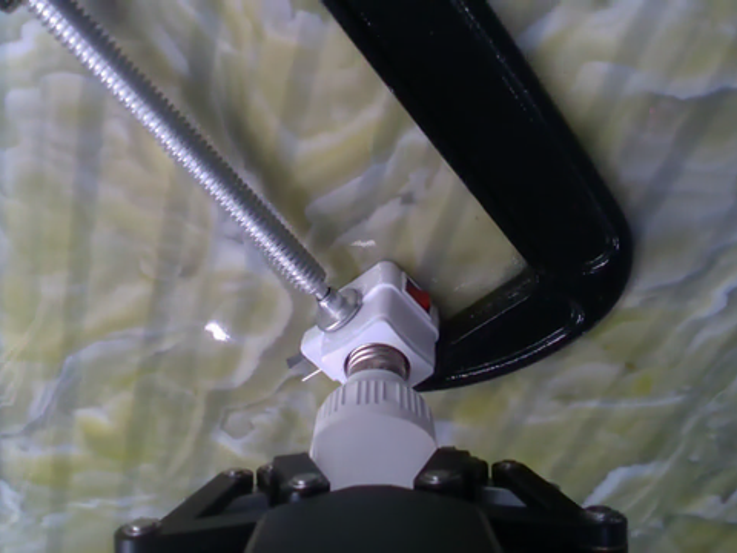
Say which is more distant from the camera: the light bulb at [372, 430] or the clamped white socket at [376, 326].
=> clamped white socket
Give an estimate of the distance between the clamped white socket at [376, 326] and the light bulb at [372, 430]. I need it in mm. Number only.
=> 88
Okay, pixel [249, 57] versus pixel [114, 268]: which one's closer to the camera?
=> pixel [249, 57]
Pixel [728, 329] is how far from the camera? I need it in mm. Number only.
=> 331
